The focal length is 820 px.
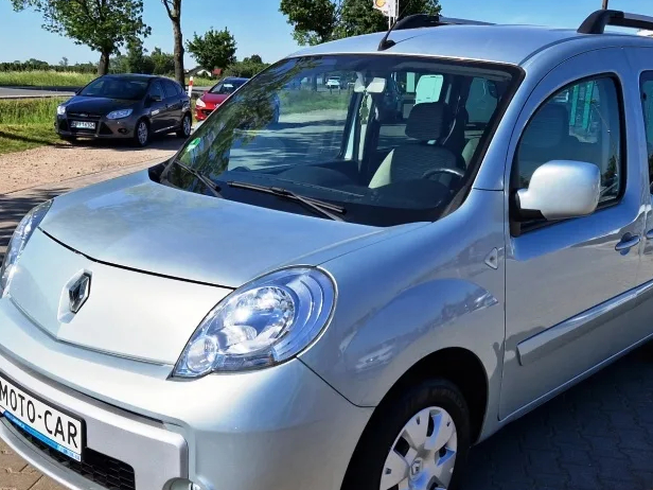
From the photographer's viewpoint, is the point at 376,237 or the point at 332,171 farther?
the point at 332,171

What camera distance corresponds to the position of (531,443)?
398 cm

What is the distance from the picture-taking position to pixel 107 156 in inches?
646

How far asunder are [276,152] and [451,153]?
821mm

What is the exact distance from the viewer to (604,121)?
3850 millimetres

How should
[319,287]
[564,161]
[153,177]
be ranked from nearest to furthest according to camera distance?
[319,287]
[564,161]
[153,177]

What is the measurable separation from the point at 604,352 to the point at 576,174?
4.32ft

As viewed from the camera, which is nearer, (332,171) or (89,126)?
(332,171)

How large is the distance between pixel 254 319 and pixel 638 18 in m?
3.42

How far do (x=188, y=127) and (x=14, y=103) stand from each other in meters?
4.40

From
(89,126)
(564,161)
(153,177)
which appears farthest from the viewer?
(89,126)

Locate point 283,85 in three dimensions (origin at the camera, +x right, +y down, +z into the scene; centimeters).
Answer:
(-21, -78, 406)

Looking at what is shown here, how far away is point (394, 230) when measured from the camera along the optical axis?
2827mm

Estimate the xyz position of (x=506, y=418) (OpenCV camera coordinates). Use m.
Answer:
(0.74, 0.71, 3.34)

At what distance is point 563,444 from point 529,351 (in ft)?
3.12

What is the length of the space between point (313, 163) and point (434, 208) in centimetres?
71

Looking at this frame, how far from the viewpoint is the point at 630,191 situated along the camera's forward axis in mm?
3892

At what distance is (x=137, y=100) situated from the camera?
1850cm

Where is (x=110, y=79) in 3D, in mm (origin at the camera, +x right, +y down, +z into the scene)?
(-4966, -3820, 19123)

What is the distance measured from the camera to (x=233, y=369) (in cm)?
240

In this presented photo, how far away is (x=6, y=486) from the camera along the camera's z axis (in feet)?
11.2

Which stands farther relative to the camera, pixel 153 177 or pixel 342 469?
pixel 153 177

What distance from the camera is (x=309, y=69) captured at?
13.3 ft
